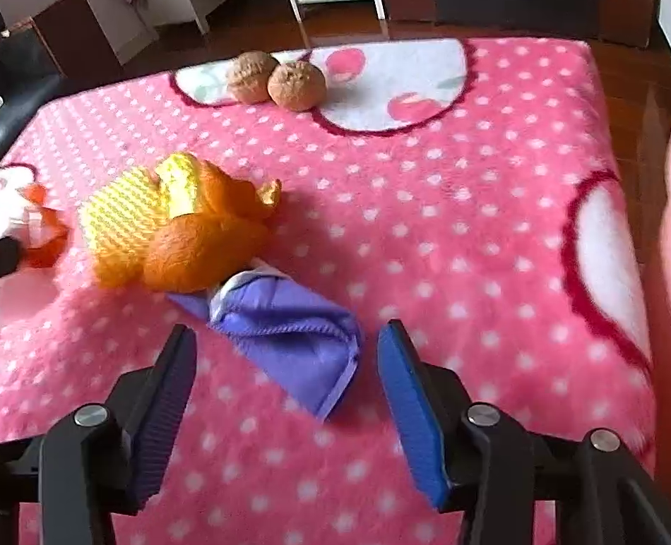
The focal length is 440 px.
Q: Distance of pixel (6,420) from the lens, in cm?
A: 17.3 cm
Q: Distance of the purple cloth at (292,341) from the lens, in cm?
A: 15.7 cm
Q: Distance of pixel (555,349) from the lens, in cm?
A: 14.4 cm
